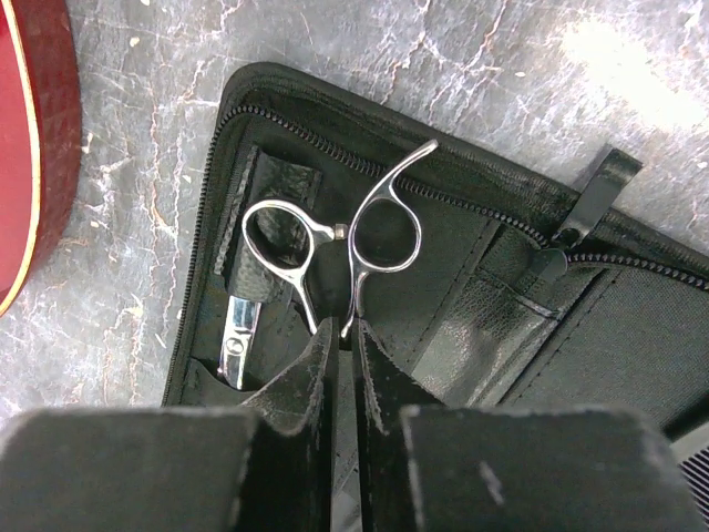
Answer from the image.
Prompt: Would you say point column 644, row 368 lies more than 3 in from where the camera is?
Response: yes

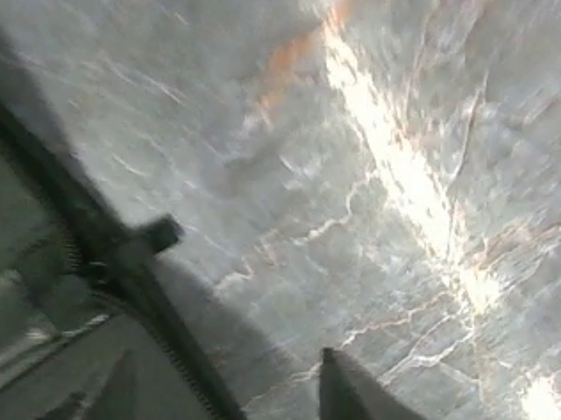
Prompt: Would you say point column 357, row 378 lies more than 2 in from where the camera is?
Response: yes

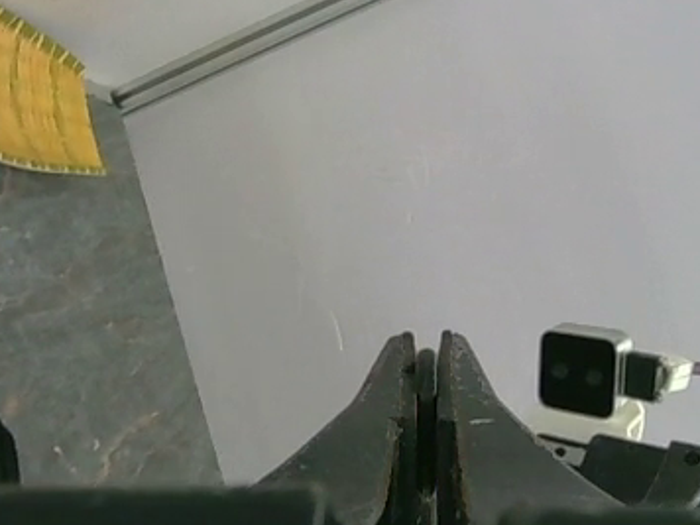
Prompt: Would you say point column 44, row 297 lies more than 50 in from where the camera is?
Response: no

